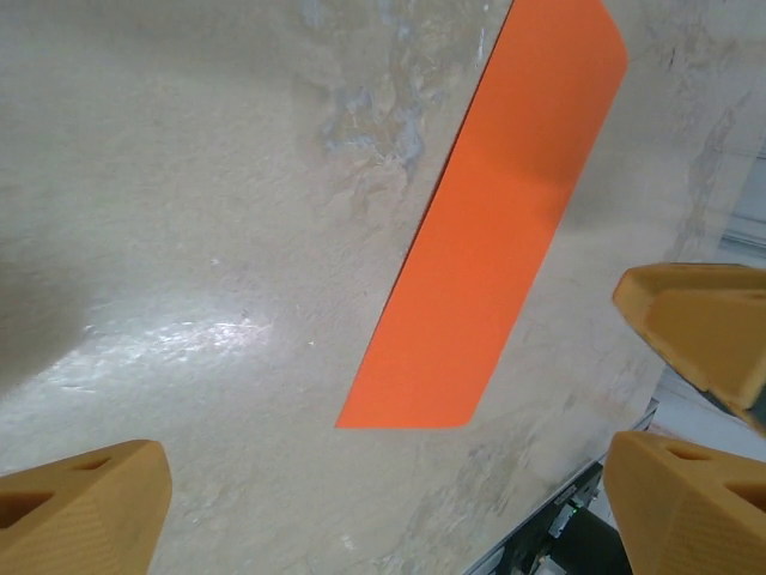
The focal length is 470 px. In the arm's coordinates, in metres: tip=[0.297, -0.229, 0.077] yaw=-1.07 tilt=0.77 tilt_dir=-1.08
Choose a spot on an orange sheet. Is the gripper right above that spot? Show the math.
Orange sheet: pixel (546, 90)
Spot straight below the gripper: (233, 334)
Gap right in the image ≈ 0.149 m
Gap up in the image ≈ 0.060 m
Image right, in the arm's axes = (cos(yaw), sin(yaw)) = (cos(-1.07), sin(-1.07)) = (0.480, -0.877)
Image up, in the arm's axes = (-sin(yaw), cos(yaw)) = (0.877, 0.480)
Move = gap right × image right + gap up × image up = 0.149 × (0.480, -0.877) + 0.060 × (0.877, 0.480) = (0.124, -0.102) m
Target = tip + move = (0.297, -0.229) + (0.124, -0.102) = (0.421, -0.331) m
Distance to move = √(0.124² + (-0.102)²) = 0.161 m
Lined up (within 0.02 m)? 0.161 ≥ 0.02, so no
